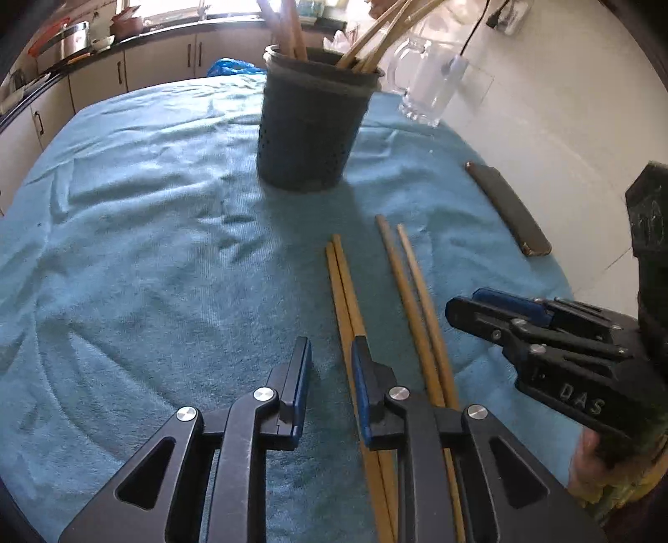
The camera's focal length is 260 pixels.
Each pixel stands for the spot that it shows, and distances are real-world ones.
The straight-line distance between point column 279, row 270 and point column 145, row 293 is 3 inches.
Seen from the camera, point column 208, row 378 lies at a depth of 4 inches.
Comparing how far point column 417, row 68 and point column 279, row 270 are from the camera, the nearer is point column 279, row 270.
